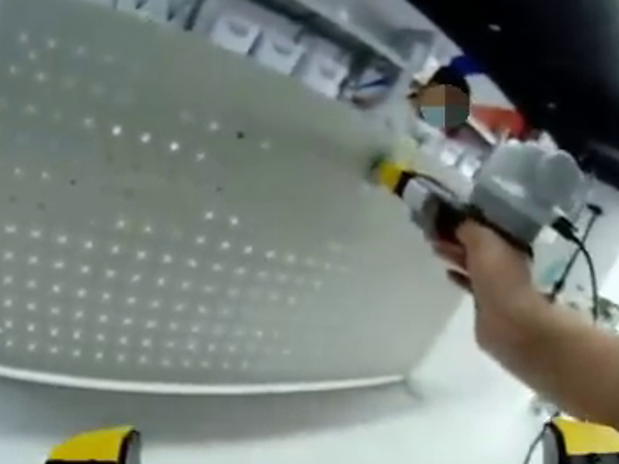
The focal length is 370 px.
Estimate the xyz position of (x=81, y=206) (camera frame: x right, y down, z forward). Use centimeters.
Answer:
(-19.3, -2.4, 27.5)

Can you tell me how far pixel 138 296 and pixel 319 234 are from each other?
20.0 centimetres

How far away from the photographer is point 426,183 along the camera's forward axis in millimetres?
313

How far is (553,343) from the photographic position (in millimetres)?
196

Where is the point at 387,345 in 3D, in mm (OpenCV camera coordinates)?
(123, 180, 567)

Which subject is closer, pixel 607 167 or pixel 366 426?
pixel 366 426

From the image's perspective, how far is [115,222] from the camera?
29.5cm

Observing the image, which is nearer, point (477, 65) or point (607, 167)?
point (477, 65)

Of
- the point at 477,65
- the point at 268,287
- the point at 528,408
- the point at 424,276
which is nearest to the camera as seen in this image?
the point at 268,287

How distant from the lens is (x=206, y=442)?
0.36m

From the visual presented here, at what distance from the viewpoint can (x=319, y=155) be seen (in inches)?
14.15

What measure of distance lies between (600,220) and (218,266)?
18.611 feet

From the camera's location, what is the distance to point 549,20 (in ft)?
7.29

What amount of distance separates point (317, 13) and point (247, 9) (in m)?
0.56

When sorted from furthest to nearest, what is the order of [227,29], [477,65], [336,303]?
[477,65]
[227,29]
[336,303]

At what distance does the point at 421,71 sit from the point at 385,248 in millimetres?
2644

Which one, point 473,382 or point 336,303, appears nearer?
point 336,303

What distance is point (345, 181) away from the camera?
1.274 feet

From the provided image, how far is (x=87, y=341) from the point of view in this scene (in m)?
0.33

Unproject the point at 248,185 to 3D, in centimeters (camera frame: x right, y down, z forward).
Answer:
(-5.6, -4.3, 34.1)

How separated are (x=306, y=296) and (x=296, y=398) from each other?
0.17 m

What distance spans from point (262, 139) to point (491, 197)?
19.8cm

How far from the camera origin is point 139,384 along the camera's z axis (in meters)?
0.38
